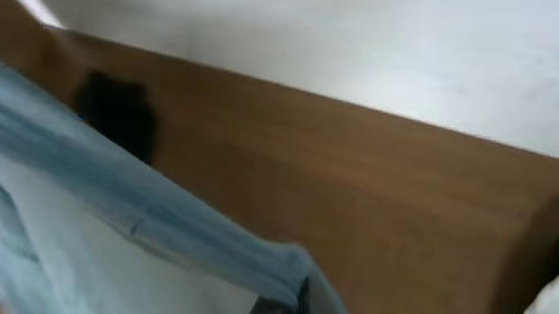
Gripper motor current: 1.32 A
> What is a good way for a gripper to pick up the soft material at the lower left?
Pinch a fold gently
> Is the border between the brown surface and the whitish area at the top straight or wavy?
Straight
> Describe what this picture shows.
A blurry, tilted view shows pale blue-grey fabric in front of a brown wooden surface, with a dark object at the left and a whitish area at the top.
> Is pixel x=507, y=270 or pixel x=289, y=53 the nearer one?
Pixel x=507, y=270.
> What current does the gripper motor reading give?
1.32 A
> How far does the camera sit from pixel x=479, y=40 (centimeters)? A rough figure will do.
Around 43 cm.
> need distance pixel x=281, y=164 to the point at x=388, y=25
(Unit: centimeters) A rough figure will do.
Around 27 cm.
